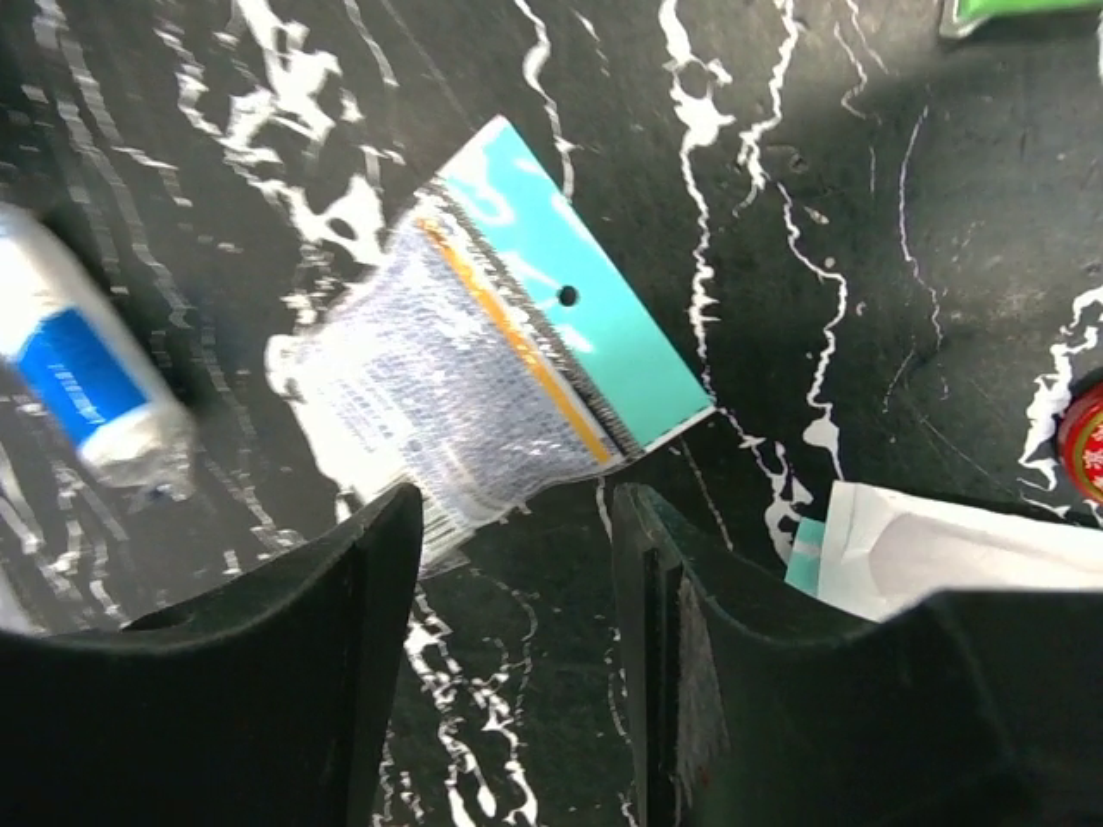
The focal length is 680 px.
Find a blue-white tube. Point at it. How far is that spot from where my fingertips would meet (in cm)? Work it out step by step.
Where the fingertips would meet: pixel (515, 496), depth ≈ 14.9 cm
Blue-white tube: pixel (66, 343), depth ≈ 19.9 cm
Ahead = object depth - fingertip depth = 19.9 - 14.9 = 5.0 cm
Right of the fingertips ≈ -13.6 cm
Down from the fingertips ≈ -3.9 cm
Distance = √(ahead² + right² + down²) = √(5.0² + (-13.6)² + (-3.9)²) = 15.0 cm
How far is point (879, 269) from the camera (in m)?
0.128
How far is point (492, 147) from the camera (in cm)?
14.8
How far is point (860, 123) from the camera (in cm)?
12.0
